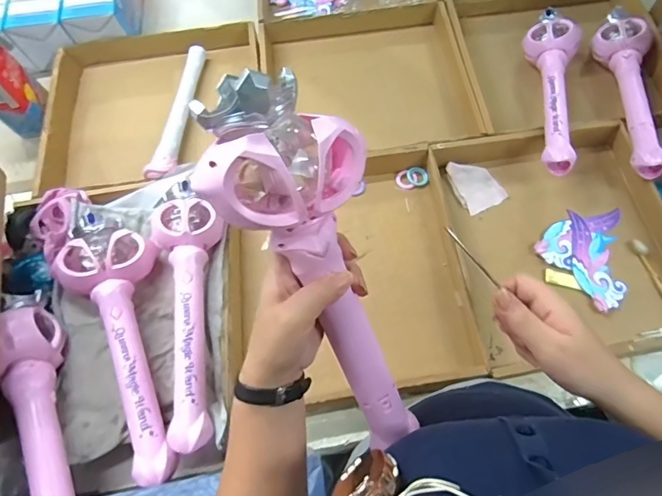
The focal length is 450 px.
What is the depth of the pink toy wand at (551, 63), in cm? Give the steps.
Endpoints: (554, 9), (547, 169)
Real span ≈ 29.2 cm
Apparent span = √((554 − 547)² + (169 − 9)²) = 160 px
Depth = focal length × real span ÷ apparent span = 450 × 29.2 ÷ 160 = 82.1 cm
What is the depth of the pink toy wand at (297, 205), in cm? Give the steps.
Endpoints: (194, 101), (419, 427)
Real span ≈ 31.4 cm
Apparent span = √((419 − 194)² + (427 − 101)²) = 396 px
Depth = focal length × real span ÷ apparent span = 450 × 31.4 ÷ 396 = 35.7 cm
